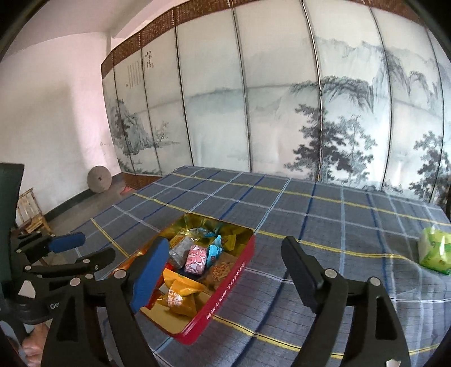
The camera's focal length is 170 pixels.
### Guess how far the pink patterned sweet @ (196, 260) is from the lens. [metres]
0.278 m

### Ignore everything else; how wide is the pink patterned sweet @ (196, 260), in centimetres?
3.3 cm

